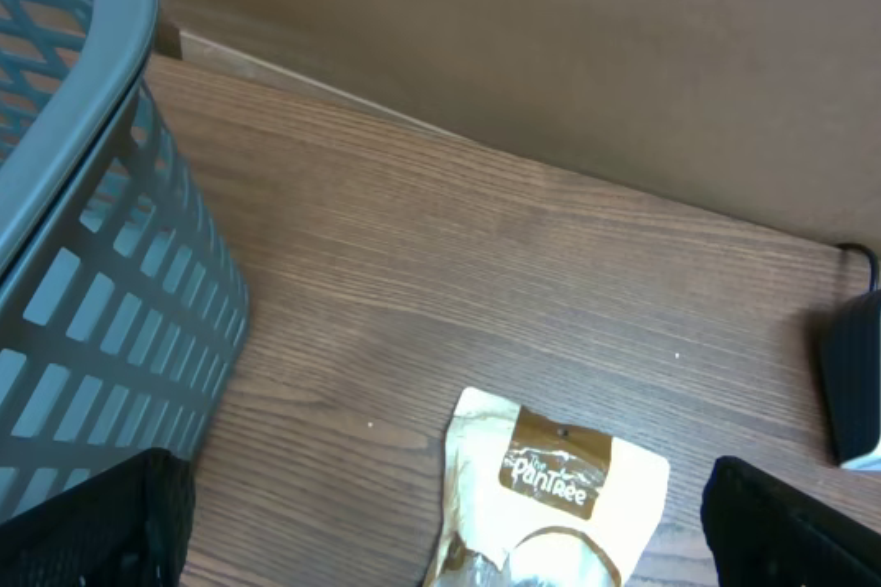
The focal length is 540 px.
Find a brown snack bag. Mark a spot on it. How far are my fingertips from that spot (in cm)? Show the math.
Where the fingertips would meet: pixel (437, 481), depth ≈ 9.5 cm
Brown snack bag: pixel (556, 489), depth ≈ 35.6 cm
Ahead = object depth − fingertip depth = 35.6 − 9.5 = 26.1 cm
Right of the fingertips ≈ 7.7 cm
Down from the fingertips ≈ 9.8 cm
Total distance = √(ahead² + right² + down²) = √(26.1² + 7.7² + 9.8²) = 28.9 cm
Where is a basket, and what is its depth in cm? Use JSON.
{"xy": [81, 288], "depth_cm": 18.6}
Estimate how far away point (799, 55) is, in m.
0.32
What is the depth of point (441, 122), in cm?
51.4
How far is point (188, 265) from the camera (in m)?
0.26
